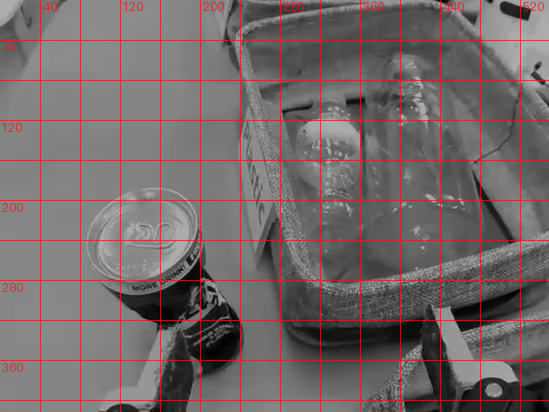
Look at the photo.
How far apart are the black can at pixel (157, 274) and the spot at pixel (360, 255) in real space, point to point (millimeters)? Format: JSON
{"value_mm": 156}
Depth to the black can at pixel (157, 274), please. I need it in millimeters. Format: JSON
{"value_mm": 182}
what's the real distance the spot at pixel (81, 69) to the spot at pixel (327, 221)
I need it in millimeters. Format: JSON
{"value_mm": 426}
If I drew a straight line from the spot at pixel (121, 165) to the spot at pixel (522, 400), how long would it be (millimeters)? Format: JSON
{"value_mm": 392}
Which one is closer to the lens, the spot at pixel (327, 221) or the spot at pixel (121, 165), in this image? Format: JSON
{"value": "spot at pixel (327, 221)"}
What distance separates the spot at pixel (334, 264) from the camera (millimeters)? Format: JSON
{"value_mm": 304}
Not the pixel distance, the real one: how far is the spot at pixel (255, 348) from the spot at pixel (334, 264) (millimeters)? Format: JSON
{"value_mm": 81}
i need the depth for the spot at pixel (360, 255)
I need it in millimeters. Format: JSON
{"value_mm": 292}
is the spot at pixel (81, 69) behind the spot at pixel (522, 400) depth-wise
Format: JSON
{"value": true}
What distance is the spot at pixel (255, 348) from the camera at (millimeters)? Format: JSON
{"value_mm": 288}
